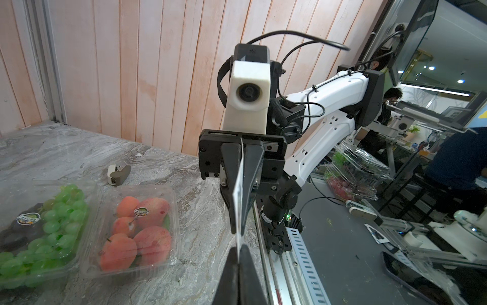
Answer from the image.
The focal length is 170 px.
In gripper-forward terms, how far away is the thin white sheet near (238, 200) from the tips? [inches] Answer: About 1.2 inches.
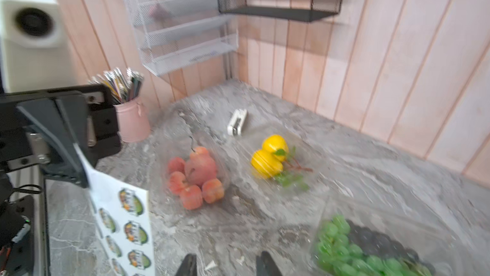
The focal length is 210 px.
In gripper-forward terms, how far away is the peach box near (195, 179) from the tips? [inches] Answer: About 11.7 inches.
